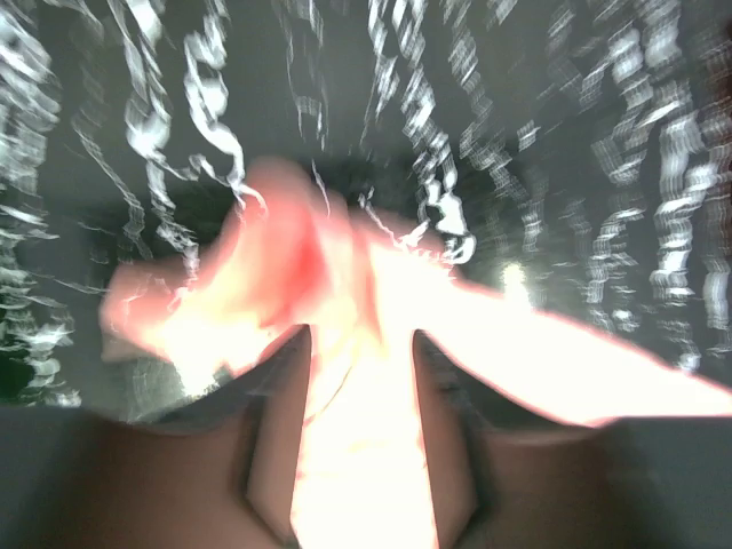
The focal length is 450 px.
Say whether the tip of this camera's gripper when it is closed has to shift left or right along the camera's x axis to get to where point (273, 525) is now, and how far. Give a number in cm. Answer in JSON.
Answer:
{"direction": "left", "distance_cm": 1.9}

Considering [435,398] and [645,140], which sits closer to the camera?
[435,398]

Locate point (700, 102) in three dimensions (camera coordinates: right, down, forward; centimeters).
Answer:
(27.0, -14.3, 35.8)

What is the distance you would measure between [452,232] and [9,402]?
12.33 inches

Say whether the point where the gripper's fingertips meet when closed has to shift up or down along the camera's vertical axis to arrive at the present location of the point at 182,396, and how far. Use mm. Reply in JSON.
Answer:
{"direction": "down", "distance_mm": 60}

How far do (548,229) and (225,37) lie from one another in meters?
0.27

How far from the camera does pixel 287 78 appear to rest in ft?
0.97

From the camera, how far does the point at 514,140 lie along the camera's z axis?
33.0cm

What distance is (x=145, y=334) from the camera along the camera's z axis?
28.8cm

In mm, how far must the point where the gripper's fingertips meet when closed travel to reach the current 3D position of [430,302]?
169

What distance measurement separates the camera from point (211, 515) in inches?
2.55

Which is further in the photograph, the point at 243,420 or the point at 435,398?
the point at 435,398

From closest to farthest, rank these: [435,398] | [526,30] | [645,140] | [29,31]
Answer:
1. [435,398]
2. [29,31]
3. [526,30]
4. [645,140]

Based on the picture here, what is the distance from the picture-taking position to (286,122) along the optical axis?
0.30 meters

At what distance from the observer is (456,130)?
0.32 meters

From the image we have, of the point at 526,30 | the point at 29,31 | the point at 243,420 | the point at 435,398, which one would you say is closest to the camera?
the point at 243,420

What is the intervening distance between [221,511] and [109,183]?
27.3 cm

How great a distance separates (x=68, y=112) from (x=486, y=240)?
29.0 centimetres

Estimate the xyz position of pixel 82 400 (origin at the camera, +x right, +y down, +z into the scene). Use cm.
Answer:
(-18.6, 8.0, 28.8)

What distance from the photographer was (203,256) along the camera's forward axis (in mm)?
295

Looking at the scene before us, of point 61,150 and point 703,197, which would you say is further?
point 703,197

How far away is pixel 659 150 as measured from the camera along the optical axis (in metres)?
0.35

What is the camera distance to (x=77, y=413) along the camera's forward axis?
0.04 metres

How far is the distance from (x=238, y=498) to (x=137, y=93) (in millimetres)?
285

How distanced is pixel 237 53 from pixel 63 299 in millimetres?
193

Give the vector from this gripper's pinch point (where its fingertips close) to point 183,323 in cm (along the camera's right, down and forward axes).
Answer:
(-11.3, 0.8, 12.8)

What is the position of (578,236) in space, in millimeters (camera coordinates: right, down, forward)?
(165, -33, 347)
